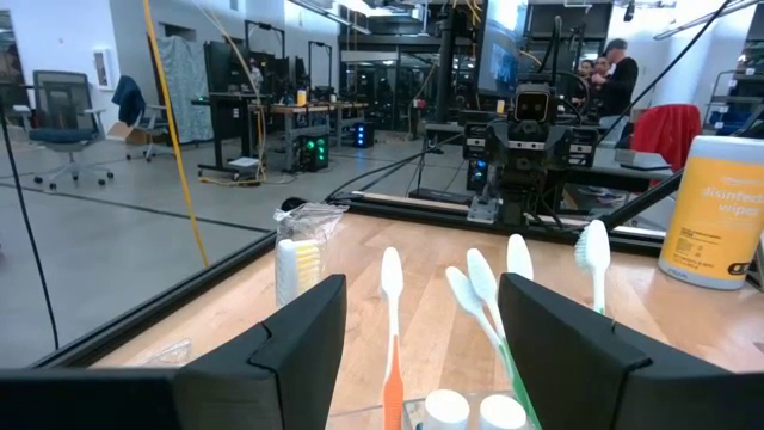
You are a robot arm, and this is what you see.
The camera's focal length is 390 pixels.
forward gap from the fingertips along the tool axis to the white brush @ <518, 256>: 10.7 centimetres
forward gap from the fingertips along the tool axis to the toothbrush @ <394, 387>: 7.2 centimetres
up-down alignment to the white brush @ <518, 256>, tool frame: 4.2 centimetres down
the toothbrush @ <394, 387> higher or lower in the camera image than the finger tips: lower
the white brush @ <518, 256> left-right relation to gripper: right
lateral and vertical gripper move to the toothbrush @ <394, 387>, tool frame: 0.5 centimetres left, then 10.5 centimetres down
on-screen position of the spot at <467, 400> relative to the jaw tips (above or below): below
